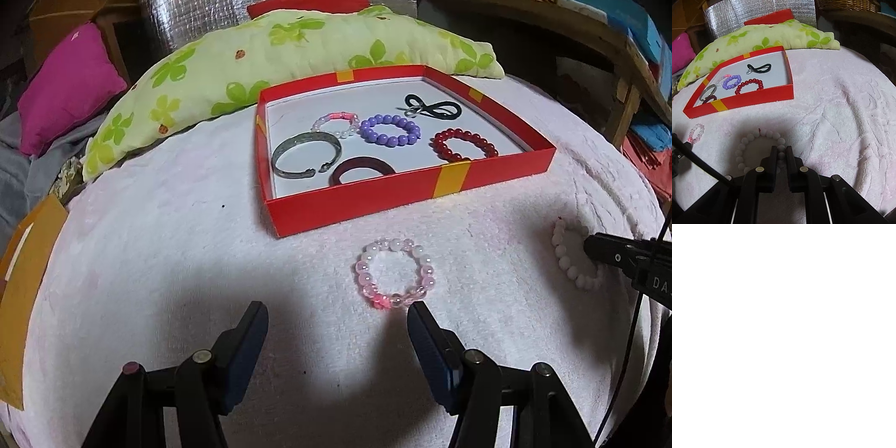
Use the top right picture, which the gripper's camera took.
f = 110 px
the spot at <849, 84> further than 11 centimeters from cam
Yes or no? yes
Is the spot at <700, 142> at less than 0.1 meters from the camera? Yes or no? no
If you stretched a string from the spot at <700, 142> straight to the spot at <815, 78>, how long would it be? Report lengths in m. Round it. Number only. 0.27
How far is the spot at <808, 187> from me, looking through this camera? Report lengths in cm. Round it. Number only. 5
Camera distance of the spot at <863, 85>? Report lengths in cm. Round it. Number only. 20
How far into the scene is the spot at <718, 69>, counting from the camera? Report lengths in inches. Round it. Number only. 13
